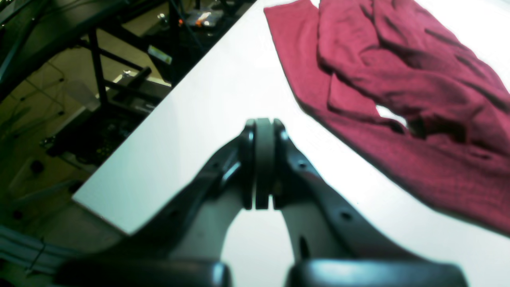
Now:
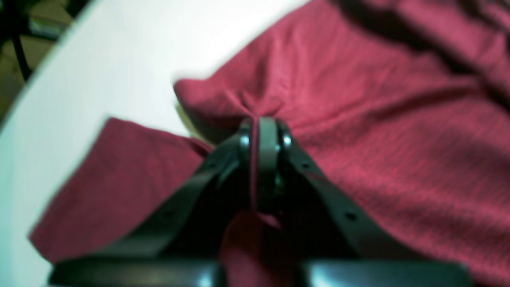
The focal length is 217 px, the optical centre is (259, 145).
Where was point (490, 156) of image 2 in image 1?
[432, 118]
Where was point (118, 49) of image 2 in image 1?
[231, 64]
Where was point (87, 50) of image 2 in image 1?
[210, 63]
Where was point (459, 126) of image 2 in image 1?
[420, 106]
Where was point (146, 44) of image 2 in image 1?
[249, 63]
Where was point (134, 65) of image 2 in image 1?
[243, 73]
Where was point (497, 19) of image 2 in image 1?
[443, 63]
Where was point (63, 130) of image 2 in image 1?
[205, 102]
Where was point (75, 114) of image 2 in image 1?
[210, 95]
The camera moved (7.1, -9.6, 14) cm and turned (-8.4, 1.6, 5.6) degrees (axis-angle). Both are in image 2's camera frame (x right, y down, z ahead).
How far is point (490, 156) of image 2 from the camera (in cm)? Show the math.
Match in image 1: (432, 118)
Lens distortion: too large to triangulate
Depth ≈ 11.3 cm
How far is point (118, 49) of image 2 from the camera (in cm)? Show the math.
Match in image 1: (231, 64)
Lens distortion: small
Corrected for the turn = (231, 64) rotated by (8.4, -1.6, -5.6) degrees = (213, 29)
Parallax in x = 213 - 118 = 95 px
Pixels from centre = 213 - 259 = -46 px
Depth = (focal length × move right - pixels from centre × move ahead) / parallax = (217 × 7.1 - (-46) × 14) / 95 = (1540.7 - (-644)) / 95 = 2184.7 / 95 = 23.0 cm
